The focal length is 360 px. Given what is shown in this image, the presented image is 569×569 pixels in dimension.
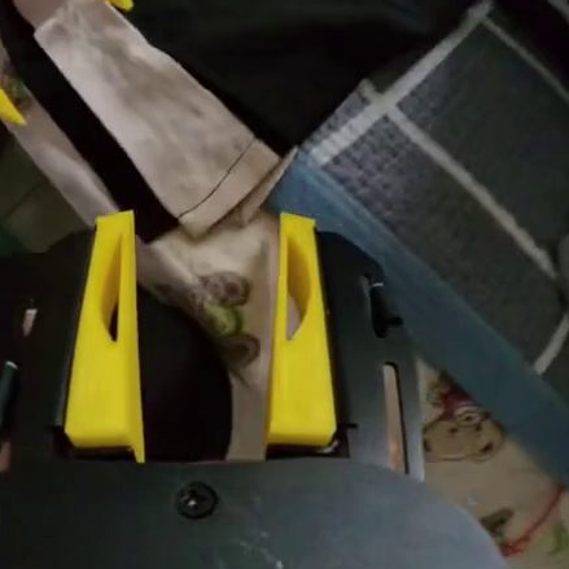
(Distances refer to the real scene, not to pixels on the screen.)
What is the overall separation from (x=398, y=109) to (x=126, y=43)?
19.6cm

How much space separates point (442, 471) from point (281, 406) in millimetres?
200

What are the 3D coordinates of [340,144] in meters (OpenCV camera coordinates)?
(0.037, -0.085, 0.215)

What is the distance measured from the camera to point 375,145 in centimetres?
21.9

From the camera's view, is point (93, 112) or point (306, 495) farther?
point (93, 112)

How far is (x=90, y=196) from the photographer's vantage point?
20.5 centimetres

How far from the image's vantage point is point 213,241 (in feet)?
0.667

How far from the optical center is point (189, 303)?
19.8 centimetres

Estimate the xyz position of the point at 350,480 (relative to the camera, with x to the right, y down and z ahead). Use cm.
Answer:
(1.1, 3.2, 5.5)

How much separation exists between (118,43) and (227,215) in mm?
147

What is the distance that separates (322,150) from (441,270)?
102 millimetres

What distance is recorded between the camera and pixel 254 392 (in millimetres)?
202

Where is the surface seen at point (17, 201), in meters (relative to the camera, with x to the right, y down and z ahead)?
(-0.593, -0.169, 0.651)

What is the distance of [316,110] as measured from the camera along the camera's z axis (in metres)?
0.214

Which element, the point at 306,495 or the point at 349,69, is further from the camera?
the point at 349,69

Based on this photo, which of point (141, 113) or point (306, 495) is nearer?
point (306, 495)

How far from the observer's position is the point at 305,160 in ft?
0.686

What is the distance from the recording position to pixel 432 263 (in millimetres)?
212

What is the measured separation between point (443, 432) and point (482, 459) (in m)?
0.041

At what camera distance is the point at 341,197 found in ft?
0.686

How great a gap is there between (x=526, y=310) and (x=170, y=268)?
0.747 ft
